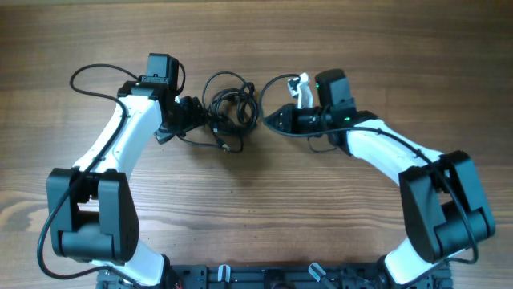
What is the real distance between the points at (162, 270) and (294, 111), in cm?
40.6
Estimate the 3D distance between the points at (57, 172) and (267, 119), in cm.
49.1
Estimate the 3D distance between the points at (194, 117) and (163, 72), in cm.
13.7
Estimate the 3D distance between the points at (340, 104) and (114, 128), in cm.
40.5
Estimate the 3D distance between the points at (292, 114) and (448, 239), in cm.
39.4
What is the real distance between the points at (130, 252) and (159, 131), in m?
0.356
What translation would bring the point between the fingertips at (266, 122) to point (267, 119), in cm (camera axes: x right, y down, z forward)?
0.1, -0.7, -1.3
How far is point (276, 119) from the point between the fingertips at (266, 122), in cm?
2.4
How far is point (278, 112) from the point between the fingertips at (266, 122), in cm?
5.3
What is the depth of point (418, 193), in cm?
45.4
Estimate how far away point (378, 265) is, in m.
0.720
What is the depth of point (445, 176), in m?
0.494
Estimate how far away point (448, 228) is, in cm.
45.7
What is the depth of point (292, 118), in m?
0.765
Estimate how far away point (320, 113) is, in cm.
75.9
